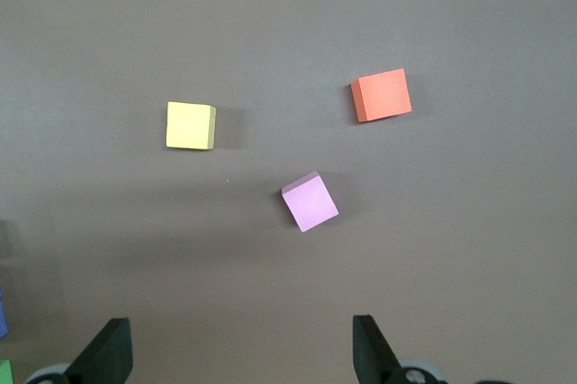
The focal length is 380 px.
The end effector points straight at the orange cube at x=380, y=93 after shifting 16.6 centimeters to the right and 13.8 centimeters up.
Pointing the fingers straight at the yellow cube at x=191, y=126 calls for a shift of 9.2 centimeters to the left and 9.4 centimeters up.
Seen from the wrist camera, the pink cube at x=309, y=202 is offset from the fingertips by 7.3 centimeters to the right.
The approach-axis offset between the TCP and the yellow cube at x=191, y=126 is 37.3 centimeters.
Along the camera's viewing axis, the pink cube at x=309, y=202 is 53.1 centimeters out.
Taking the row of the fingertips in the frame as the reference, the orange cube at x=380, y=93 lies above it.
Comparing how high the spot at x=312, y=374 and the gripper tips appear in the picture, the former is lower.
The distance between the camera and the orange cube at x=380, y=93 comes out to 50.6 centimeters.
